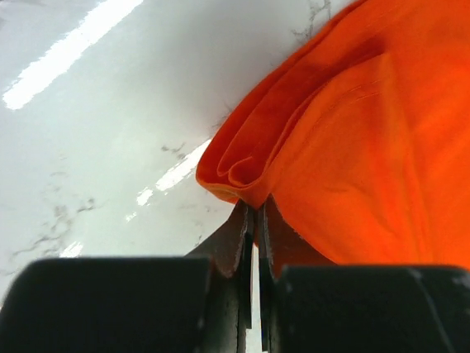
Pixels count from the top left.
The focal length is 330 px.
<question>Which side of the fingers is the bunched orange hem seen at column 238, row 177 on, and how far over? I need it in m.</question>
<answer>0.01 m to the left</answer>
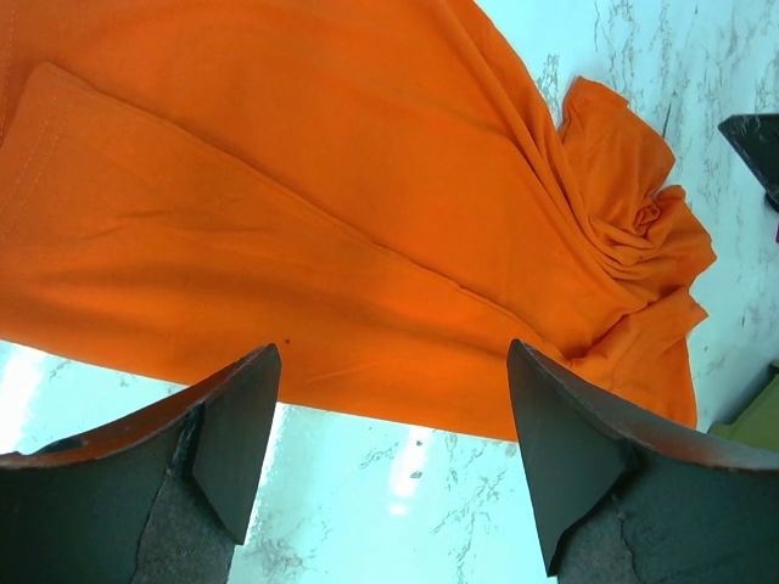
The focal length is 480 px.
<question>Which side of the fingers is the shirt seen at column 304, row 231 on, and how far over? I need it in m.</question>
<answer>0.05 m to the left</answer>
